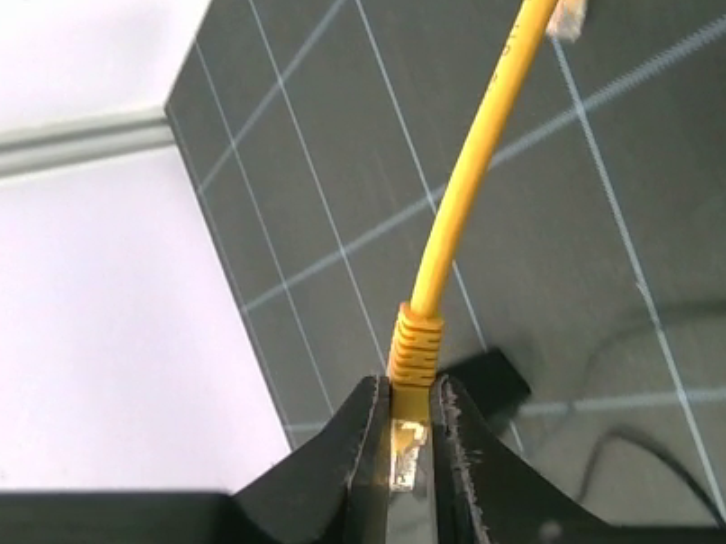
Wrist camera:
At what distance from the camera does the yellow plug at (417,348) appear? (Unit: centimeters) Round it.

14cm

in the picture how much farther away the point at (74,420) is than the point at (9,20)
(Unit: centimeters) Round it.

14cm

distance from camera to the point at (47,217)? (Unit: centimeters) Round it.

62cm

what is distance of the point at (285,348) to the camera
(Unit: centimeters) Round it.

55cm

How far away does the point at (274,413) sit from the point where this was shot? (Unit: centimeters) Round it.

64cm

